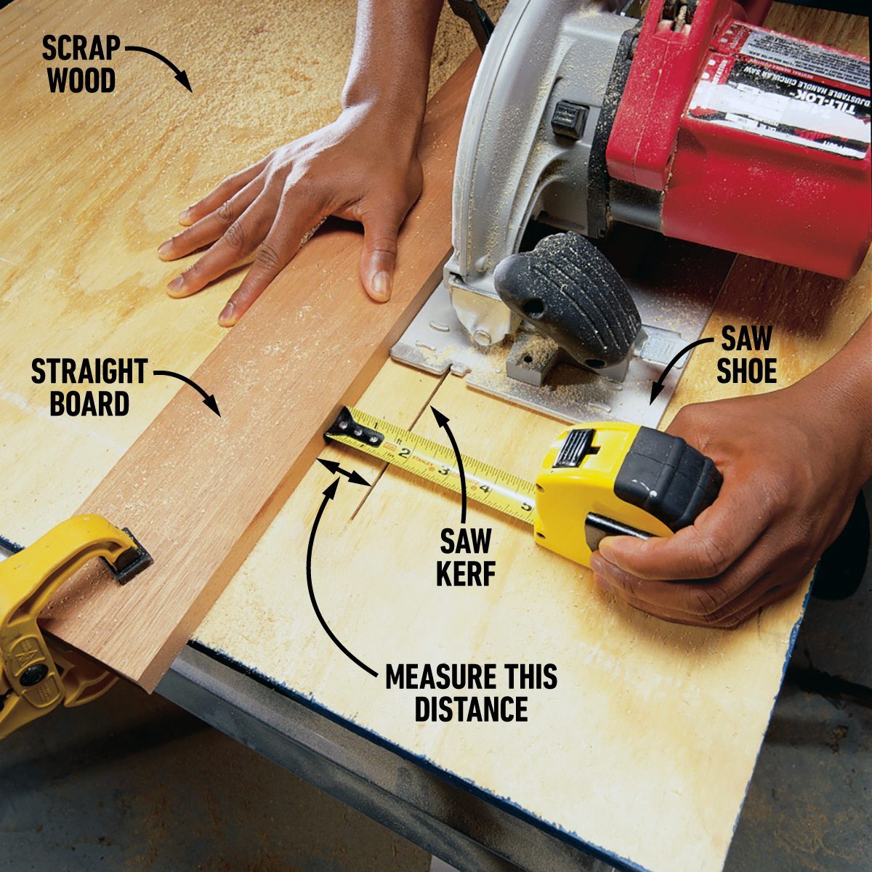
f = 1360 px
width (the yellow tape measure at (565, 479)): 6 centimeters
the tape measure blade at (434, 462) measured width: 2 centimeters
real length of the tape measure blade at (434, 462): 12 centimeters
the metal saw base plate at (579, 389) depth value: 76 centimeters
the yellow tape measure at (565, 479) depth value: 66 centimeters
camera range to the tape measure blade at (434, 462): 73 centimeters
